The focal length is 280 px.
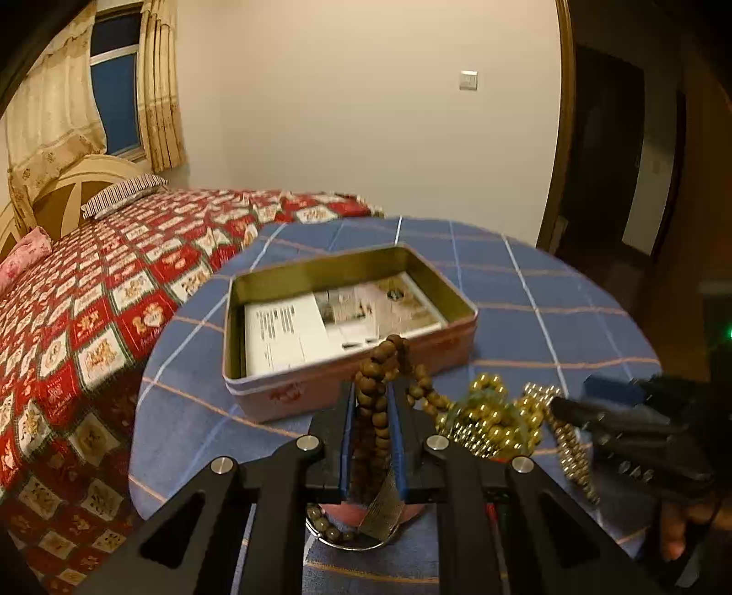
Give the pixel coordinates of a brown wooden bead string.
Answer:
(382, 366)

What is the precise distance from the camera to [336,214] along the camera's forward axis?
0.57 meters

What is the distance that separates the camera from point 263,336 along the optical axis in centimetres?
26.5

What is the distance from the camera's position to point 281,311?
29.6cm

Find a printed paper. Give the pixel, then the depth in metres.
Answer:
[329,325], 0.280 metres

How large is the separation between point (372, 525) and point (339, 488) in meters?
0.08

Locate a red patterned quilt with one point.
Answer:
(115,283)

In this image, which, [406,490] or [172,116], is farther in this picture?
[172,116]

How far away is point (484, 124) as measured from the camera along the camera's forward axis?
101.6 cm

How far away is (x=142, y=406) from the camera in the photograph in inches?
6.99

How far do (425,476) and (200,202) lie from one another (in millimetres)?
1041

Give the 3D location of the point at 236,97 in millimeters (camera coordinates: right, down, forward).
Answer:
(-1068, -1751, 1561)

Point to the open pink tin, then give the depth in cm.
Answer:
[274,393], 17.9 cm

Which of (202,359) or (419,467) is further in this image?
(202,359)

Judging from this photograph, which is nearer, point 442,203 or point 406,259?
point 406,259

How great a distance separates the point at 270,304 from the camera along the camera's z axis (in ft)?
1.00

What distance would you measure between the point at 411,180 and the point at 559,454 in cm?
149.4

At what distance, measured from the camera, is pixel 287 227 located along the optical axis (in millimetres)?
429

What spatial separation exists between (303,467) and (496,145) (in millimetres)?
1432

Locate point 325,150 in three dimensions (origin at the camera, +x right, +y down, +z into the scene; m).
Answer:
(-0.270, -1.030, 1.531)

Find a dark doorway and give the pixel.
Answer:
[606,153]

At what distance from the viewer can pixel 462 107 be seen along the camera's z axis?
101.8cm
